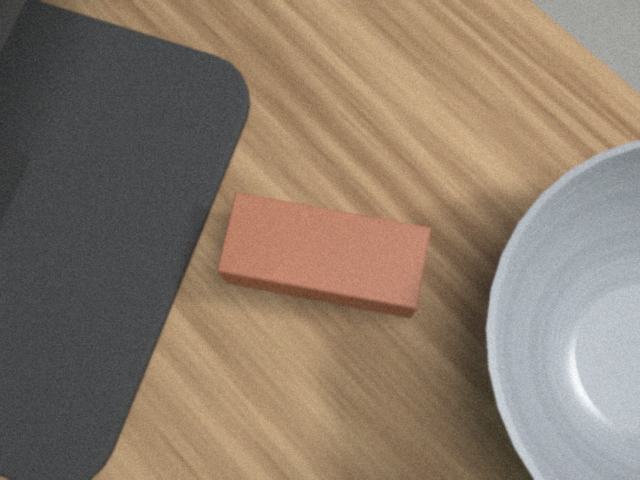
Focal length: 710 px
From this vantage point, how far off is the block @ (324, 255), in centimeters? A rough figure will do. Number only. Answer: 31
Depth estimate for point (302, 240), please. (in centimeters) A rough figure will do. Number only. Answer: 31
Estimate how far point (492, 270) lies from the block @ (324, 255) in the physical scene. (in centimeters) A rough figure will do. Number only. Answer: 8
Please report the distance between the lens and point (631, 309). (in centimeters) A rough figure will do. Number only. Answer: 32
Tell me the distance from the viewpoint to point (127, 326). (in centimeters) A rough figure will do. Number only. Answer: 32
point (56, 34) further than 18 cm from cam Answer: Yes.
